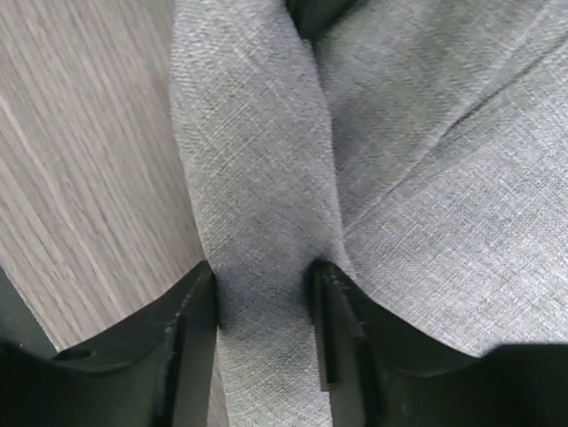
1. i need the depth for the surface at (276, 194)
13.1 cm.
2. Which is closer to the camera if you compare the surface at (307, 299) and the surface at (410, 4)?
The surface at (410, 4).
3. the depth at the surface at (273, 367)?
15.6 cm.
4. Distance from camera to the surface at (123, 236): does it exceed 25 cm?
No.
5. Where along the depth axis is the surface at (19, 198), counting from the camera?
14.3 cm.
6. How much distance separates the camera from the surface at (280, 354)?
15.4 cm.
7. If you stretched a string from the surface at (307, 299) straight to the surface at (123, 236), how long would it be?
6.4 cm.
